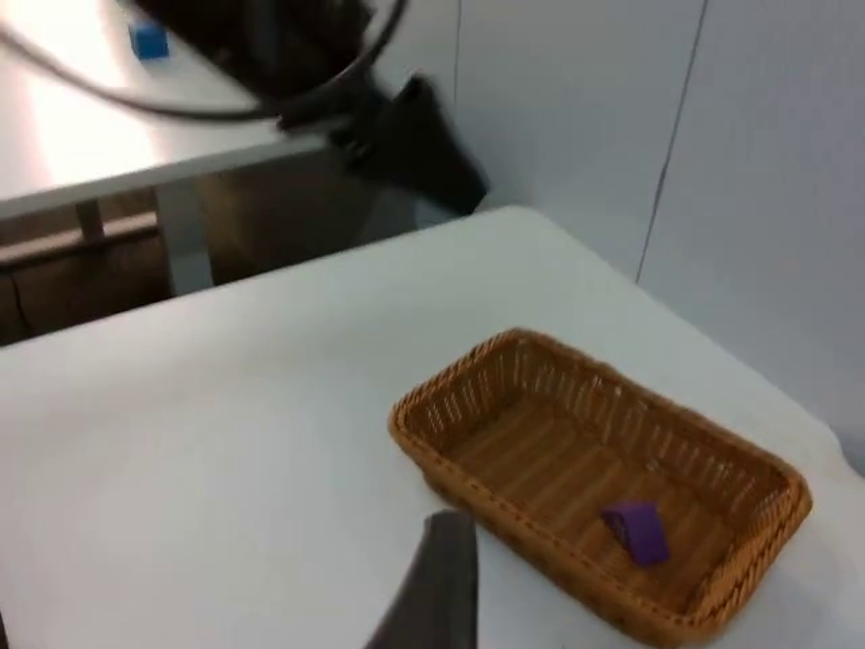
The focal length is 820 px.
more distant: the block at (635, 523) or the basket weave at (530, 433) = the basket weave
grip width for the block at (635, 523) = 4 centimeters
